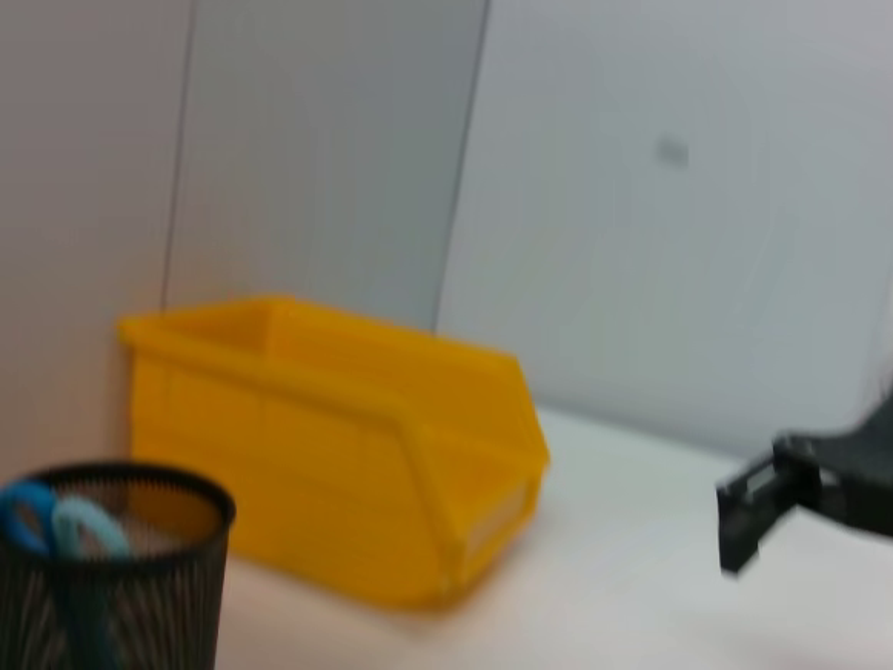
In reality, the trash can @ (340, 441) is 9 in wide.
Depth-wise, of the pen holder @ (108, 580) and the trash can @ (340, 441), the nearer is the pen holder.
